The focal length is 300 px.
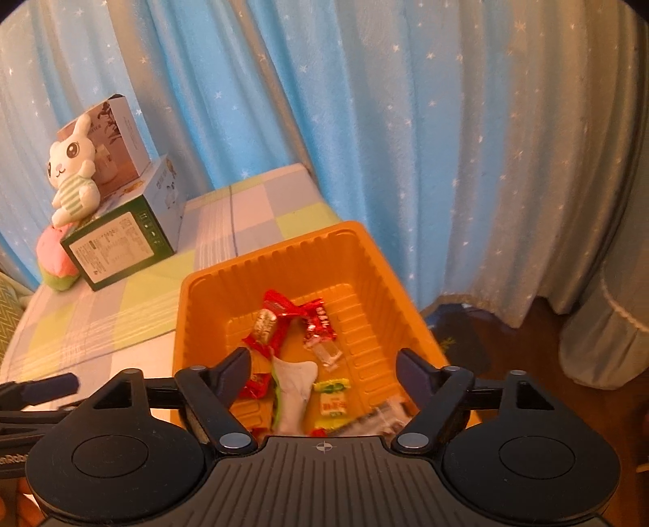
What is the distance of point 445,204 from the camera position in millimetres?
826

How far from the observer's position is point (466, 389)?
3.06 inches

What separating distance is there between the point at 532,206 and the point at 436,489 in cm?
96.4

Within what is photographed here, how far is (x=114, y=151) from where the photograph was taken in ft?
1.473

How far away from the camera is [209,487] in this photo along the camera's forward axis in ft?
0.137

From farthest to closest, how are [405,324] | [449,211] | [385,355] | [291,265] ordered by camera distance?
1. [449,211]
2. [291,265]
3. [385,355]
4. [405,324]

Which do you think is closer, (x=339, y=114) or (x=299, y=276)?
(x=299, y=276)

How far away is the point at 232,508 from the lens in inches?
1.50

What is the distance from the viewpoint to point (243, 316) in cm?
35.6

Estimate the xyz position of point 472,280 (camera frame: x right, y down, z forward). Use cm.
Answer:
(56.8, 0.1, 106.9)

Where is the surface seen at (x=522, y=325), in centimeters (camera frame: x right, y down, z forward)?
(82.5, 18.6, 106.0)

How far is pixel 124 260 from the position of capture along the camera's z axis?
18.12 inches

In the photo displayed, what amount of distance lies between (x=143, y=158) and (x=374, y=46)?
1.817 ft

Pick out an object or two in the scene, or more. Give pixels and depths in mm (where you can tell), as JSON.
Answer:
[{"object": "clear wrapper", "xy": [327, 353]}, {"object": "white packet", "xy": [294, 389], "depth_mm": 248}, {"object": "green-and-yellow sweet", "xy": [333, 395], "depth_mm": 250}, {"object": "blue star-print curtain", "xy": [406, 142], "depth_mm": 646}]

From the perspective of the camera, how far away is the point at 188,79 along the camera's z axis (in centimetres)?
53.8

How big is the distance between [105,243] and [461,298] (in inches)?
46.43

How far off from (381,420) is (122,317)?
0.409 m

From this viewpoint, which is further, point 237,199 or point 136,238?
point 237,199
